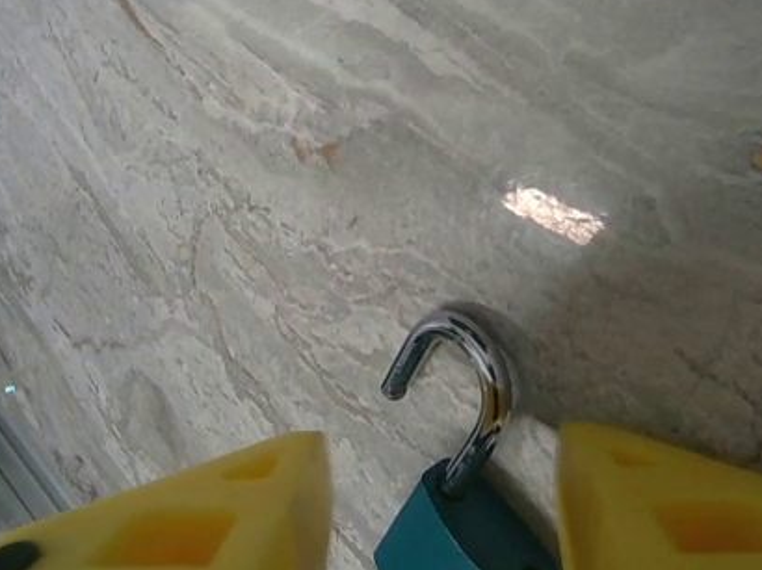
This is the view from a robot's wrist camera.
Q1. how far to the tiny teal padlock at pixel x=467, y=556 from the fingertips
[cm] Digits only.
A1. 1.7

